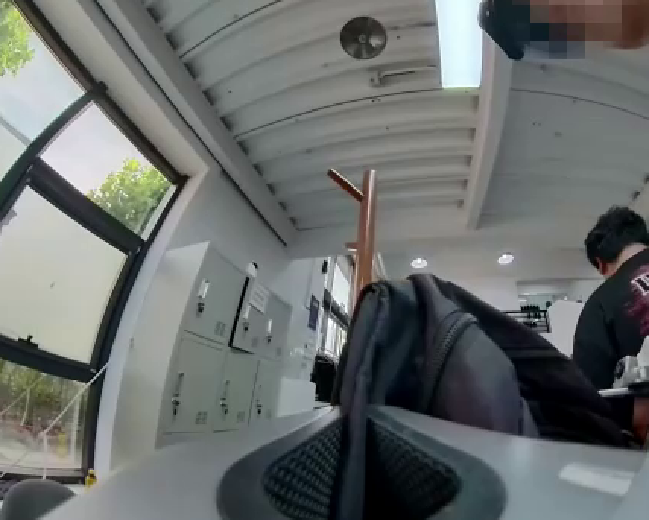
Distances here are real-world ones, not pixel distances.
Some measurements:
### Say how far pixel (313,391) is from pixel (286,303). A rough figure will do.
0.9 metres

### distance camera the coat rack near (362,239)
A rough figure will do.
0.4 metres

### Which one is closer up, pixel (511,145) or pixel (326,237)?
Pixel (511,145)

